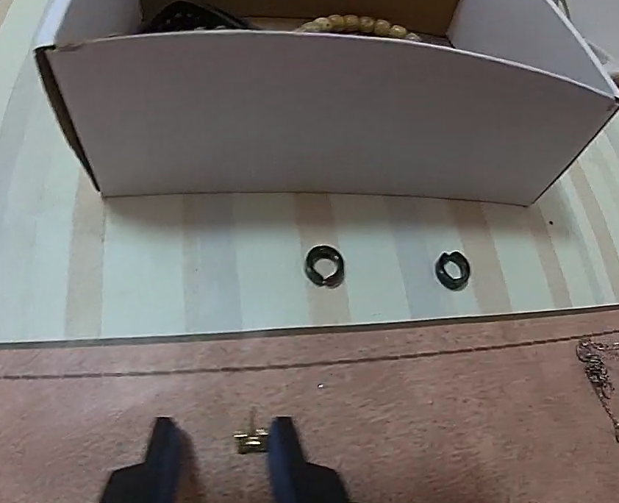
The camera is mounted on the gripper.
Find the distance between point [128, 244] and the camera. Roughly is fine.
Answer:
approximately 15 centimetres
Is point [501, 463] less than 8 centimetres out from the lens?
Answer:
no
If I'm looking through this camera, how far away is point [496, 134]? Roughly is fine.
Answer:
approximately 14 centimetres
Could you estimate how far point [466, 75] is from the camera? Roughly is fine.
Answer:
approximately 12 centimetres
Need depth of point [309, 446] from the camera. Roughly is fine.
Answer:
approximately 13 centimetres
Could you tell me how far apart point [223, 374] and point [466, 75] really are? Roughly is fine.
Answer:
approximately 11 centimetres
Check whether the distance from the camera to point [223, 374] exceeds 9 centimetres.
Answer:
yes
